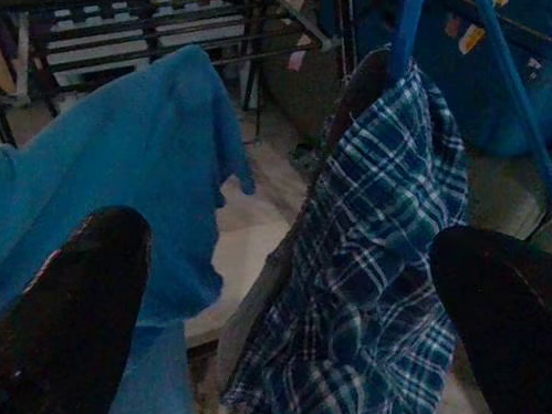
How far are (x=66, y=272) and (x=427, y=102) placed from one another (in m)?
0.172

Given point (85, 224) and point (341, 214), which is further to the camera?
point (341, 214)

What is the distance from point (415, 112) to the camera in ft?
0.618

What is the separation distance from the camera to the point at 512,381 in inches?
2.86

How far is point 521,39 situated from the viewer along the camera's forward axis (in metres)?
0.600

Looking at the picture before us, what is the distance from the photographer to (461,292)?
90mm

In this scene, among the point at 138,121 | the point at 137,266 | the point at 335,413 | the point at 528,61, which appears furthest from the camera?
the point at 528,61

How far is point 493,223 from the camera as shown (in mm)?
742

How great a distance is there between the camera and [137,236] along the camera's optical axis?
0.287 ft

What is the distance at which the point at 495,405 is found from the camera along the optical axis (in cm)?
7.7

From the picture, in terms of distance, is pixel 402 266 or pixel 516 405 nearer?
pixel 516 405

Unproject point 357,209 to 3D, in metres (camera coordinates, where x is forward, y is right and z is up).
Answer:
(0.191, 0.035, -0.001)

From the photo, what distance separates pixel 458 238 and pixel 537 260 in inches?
0.74

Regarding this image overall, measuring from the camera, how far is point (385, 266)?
0.185 meters

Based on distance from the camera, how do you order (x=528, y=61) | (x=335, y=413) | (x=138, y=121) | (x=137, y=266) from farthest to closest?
(x=528, y=61) > (x=138, y=121) > (x=335, y=413) > (x=137, y=266)

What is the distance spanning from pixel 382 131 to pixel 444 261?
3.92 inches

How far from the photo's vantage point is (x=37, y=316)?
0.195 feet

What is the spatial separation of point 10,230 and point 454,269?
17.4cm

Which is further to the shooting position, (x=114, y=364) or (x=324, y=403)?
(x=324, y=403)

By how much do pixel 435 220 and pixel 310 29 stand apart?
0.692 meters

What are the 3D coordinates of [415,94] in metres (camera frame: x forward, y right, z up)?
(0.188, 0.058, 0.047)

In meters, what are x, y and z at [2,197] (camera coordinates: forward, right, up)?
(0.181, -0.113, 0.004)

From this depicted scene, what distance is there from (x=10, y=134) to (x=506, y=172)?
2.509 feet
